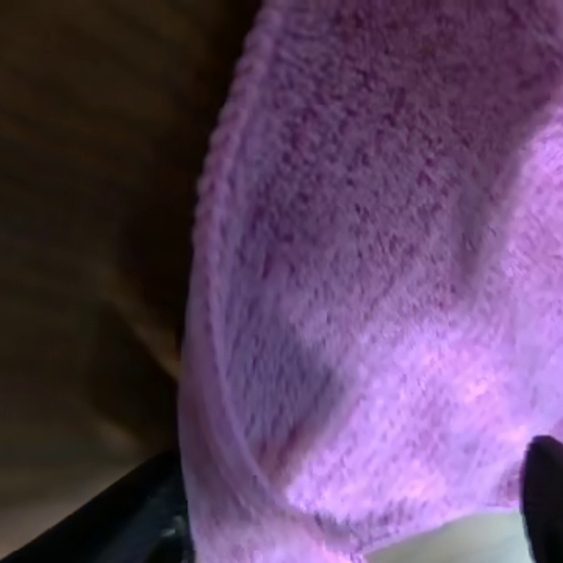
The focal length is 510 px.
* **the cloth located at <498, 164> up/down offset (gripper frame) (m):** up: 0.048
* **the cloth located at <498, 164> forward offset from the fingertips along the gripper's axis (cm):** 3.6
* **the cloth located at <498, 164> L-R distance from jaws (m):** right: 0.031
